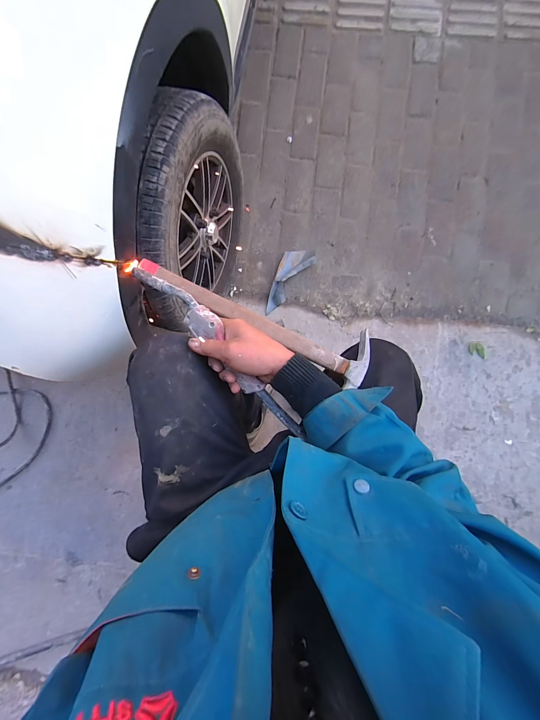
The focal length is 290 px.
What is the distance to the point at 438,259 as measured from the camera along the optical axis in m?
0.985

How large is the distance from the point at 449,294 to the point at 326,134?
711 millimetres

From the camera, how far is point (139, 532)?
0.465 metres

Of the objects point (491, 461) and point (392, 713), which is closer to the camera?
point (392, 713)

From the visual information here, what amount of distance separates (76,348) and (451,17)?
166.2 centimetres

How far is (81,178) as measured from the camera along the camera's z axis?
1.091ft

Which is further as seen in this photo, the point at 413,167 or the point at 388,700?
the point at 413,167

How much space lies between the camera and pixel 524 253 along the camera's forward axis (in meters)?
0.970

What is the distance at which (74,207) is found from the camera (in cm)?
33.8

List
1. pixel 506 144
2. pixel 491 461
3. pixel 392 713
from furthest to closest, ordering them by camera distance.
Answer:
pixel 506 144
pixel 491 461
pixel 392 713

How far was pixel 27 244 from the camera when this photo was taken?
313mm

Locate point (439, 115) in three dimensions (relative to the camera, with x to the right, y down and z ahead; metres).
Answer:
(0.595, -0.859, 1.006)

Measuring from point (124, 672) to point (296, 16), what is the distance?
1675 mm

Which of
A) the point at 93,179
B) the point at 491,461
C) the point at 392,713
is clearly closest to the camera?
the point at 392,713

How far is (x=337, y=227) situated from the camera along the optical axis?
3.247 feet

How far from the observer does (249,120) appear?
40.70 inches

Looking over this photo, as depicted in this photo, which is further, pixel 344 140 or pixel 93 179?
pixel 344 140

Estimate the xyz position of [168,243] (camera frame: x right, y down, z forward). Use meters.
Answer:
(-0.194, -0.221, 0.546)

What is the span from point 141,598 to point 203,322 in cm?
30.5

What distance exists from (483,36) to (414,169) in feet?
1.812

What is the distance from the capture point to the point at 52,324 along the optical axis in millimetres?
380

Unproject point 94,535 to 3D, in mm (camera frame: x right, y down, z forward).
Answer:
(-504, 506, 824)

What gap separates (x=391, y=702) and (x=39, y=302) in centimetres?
47.1
